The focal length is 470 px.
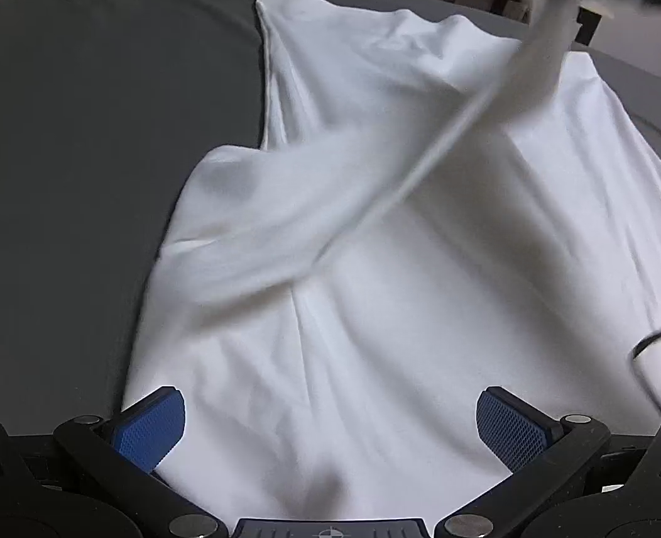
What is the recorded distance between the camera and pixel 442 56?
1.422 feet

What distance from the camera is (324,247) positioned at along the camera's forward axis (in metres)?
0.266

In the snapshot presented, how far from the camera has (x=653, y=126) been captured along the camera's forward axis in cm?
49.7

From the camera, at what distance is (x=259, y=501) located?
0.602 ft

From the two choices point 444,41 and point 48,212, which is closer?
point 48,212

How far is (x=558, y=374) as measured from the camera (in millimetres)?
249

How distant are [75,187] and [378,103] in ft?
0.769

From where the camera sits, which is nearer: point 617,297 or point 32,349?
point 32,349

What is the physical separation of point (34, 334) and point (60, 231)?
0.219ft

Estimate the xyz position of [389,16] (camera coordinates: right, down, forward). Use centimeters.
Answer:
(6.8, -28.3, 47.0)

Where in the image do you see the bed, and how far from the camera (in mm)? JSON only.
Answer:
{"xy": [17, 125], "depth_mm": 283}

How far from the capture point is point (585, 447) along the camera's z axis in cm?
8.1

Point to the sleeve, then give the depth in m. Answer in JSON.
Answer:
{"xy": [394, 182], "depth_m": 0.308}

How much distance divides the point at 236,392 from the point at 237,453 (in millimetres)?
29

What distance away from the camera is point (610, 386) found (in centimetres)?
25.1

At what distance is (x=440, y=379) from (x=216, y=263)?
133mm

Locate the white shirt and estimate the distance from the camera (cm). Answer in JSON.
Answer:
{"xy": [457, 282], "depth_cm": 27.1}

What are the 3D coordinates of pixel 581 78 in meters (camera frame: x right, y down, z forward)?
(0.316, -0.240, 0.494)

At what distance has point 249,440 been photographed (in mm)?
198

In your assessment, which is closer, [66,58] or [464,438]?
[464,438]
